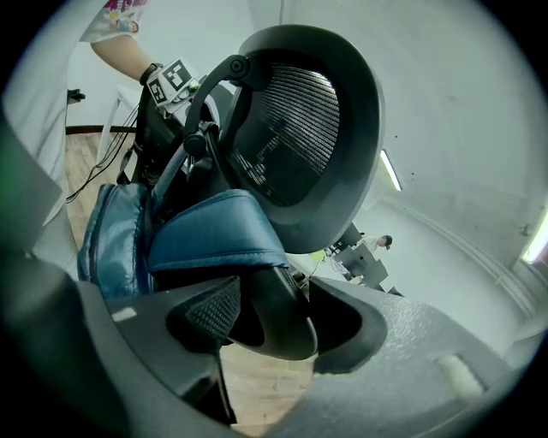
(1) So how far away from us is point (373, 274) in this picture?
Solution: 1.25 meters
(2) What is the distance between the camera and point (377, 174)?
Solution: 3.28 meters
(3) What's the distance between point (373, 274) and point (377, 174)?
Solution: 3.44 meters
